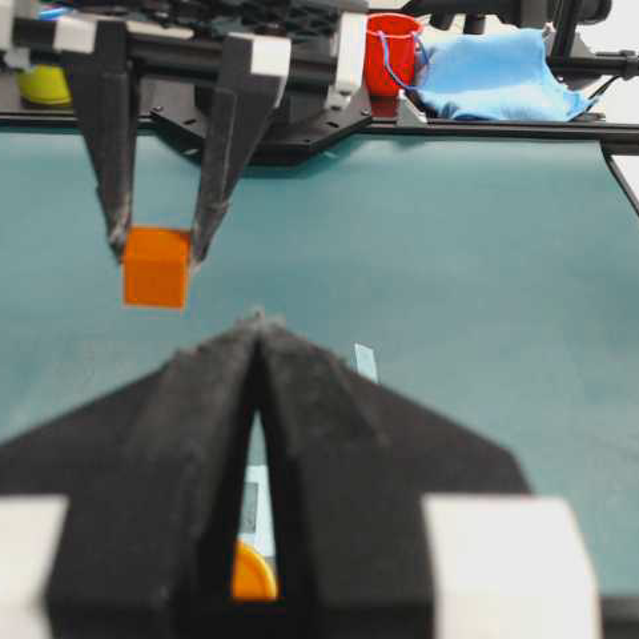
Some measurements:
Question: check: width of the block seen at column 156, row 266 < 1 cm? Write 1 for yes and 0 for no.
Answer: 0

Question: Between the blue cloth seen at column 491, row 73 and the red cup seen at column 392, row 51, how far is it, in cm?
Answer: approx. 10.6 cm

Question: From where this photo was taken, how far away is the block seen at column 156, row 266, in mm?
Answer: approx. 277 mm

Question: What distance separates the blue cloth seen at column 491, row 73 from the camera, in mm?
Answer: approx. 877 mm

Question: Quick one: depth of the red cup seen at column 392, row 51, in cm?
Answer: approx. 89.3 cm

